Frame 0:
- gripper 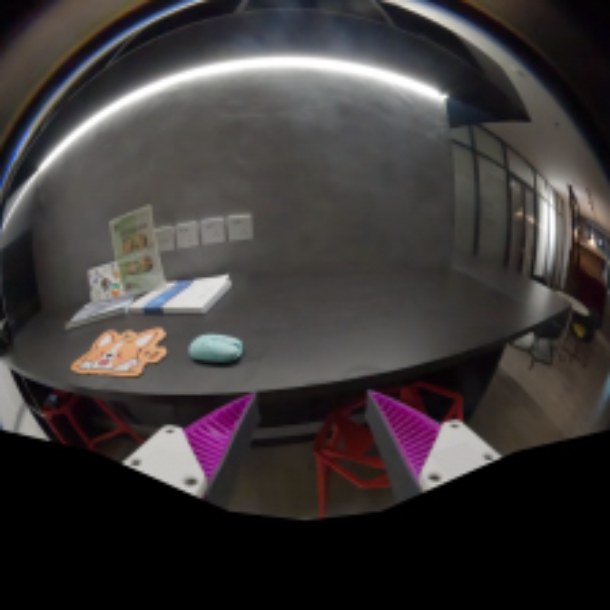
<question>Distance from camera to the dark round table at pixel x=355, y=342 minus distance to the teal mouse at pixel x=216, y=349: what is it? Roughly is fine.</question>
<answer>6 cm</answer>
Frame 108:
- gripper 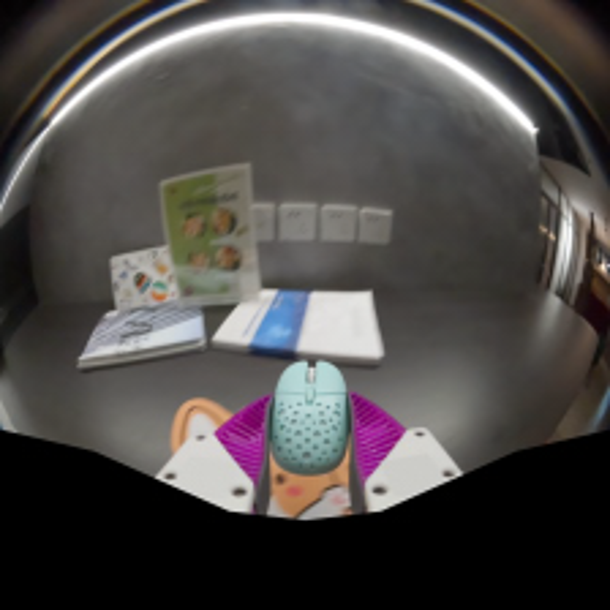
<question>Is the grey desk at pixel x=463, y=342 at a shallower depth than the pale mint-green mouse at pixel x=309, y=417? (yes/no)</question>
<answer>No</answer>
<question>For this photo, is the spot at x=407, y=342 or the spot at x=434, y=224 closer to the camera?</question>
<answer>The spot at x=407, y=342</answer>
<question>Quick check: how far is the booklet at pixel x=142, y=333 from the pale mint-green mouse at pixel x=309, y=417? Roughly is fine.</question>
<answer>46 cm</answer>
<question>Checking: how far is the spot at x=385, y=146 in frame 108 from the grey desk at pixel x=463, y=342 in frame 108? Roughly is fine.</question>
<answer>53 cm</answer>
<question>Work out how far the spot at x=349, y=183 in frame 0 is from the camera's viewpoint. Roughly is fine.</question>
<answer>81 cm</answer>
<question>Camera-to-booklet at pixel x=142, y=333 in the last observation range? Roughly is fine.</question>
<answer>42 cm</answer>
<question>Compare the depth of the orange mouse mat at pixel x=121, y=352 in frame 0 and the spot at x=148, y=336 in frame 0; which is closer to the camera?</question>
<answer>The orange mouse mat at pixel x=121, y=352 in frame 0</answer>
